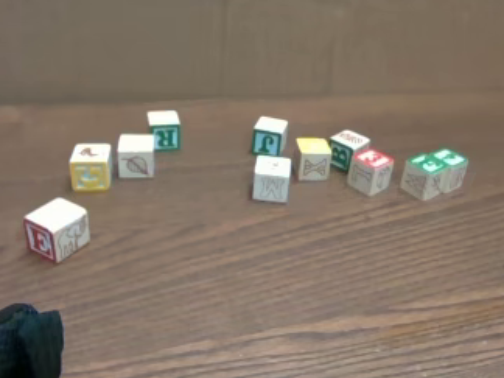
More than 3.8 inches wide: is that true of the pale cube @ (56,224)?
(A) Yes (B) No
B
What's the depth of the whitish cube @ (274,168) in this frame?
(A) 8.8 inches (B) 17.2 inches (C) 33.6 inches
B
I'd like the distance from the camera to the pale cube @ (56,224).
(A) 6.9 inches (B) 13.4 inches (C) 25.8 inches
B
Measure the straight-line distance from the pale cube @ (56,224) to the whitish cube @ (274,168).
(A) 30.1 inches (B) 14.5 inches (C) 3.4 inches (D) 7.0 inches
D
